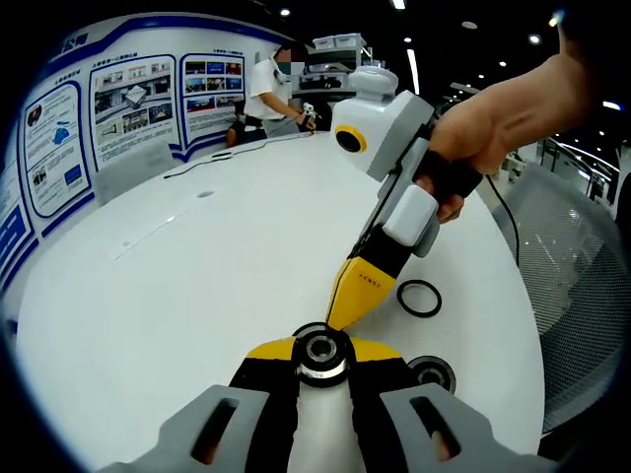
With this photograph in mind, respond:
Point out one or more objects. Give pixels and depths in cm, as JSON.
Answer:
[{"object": "metal wheel", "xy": [320, 351], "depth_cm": 12.6}]

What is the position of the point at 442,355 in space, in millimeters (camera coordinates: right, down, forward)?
(95, 89, 125)

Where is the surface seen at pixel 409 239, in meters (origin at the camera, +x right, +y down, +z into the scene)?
(0.048, -0.001, 0.104)

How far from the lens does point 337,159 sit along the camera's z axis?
0.639m

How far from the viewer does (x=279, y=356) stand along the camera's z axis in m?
0.082

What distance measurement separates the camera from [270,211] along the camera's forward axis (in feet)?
1.067

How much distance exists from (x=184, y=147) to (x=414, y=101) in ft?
7.886

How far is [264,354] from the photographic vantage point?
0.081 m

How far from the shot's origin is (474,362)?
11.2cm

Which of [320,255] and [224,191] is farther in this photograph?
[224,191]

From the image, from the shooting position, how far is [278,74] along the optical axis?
3.566ft

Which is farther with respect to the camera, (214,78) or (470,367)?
(214,78)

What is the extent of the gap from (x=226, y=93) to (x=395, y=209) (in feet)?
9.003

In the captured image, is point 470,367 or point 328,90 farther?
point 328,90

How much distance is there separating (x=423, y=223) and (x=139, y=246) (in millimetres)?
382

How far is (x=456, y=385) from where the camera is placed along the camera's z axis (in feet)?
0.329

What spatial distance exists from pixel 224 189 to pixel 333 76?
2.435 meters

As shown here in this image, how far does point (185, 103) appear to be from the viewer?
58.57 inches
